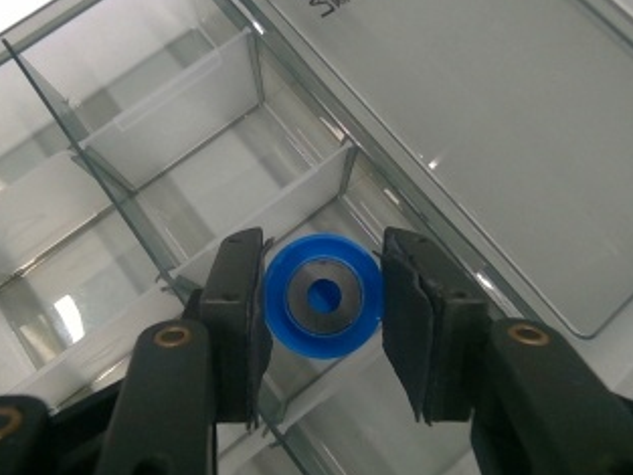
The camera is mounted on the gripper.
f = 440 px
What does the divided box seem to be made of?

It seems to be made of clear plastic.

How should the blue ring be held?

Grip it gently by its outer rim from opposite sides.

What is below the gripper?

A clear, empty compartment box

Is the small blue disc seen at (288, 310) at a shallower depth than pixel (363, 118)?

Yes.

